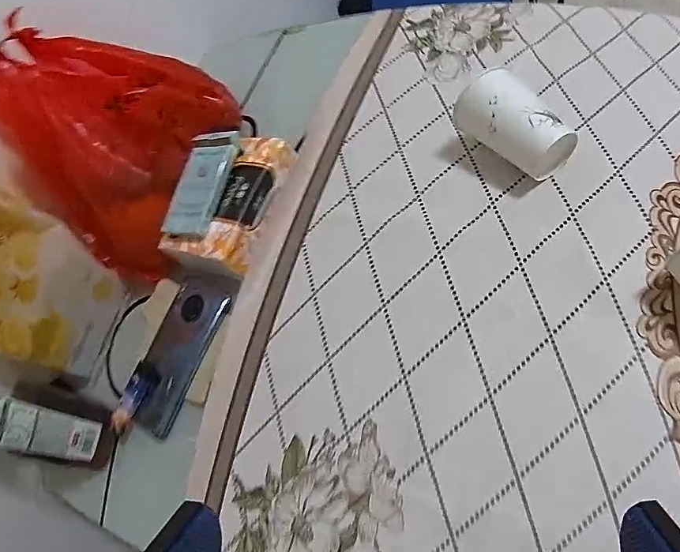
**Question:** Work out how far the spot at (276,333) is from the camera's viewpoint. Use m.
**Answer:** Close to 0.425 m.

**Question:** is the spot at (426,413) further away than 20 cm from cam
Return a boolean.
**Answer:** True

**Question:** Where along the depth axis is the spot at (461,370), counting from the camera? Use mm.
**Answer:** Around 344 mm.

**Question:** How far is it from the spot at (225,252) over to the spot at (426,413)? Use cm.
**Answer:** Straight line: 22.4 cm.

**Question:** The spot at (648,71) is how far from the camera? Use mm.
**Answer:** 388 mm, roughly.

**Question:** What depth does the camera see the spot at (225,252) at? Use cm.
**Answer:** 42.7 cm or so.

